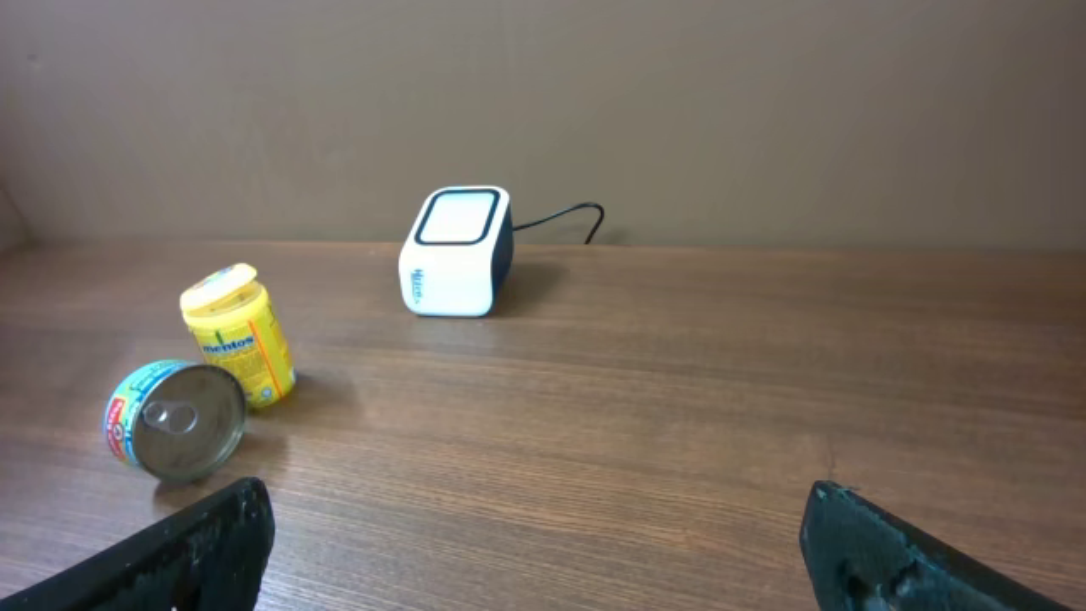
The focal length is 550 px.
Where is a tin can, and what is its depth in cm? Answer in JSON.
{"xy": [175, 408], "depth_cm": 33.7}
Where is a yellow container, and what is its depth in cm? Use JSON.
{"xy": [228, 313], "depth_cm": 38.1}
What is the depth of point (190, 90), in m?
0.688
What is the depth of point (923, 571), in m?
0.066
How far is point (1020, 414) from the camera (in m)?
0.339
